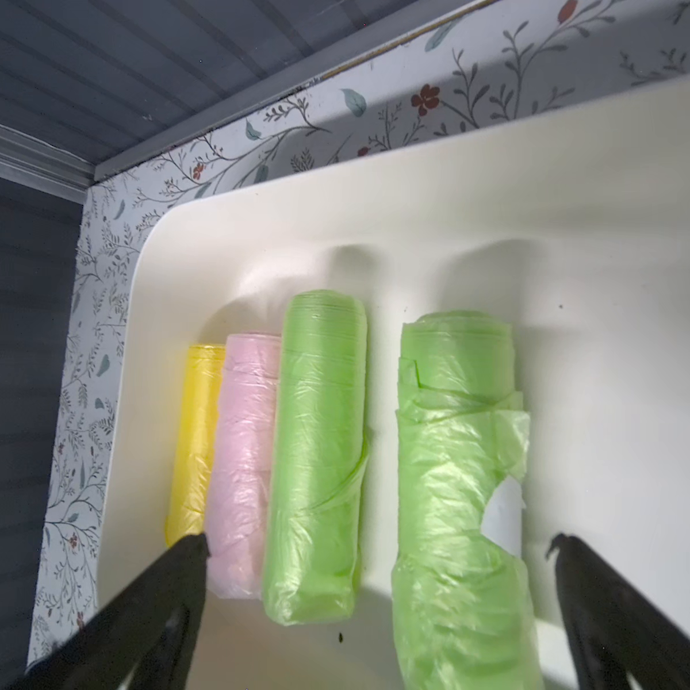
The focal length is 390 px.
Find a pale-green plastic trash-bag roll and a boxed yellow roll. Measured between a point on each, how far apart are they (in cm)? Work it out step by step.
Pale-green plastic trash-bag roll: pixel (310, 564), depth ≈ 18.7 cm
Boxed yellow roll: pixel (207, 355), depth ≈ 25.2 cm
Offset in the image plane ≈ 12.1 cm
Depth offset = 25.2 - 18.7 = 6.5 cm
Distance = √(offset in the image plane² + depth offset²) = √(12.1² + 6.5²) = 13.7 cm
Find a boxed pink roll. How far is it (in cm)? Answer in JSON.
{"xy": [237, 501], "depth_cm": 21.6}
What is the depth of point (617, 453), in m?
0.160
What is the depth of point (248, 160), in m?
0.322
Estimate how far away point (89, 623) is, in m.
0.069
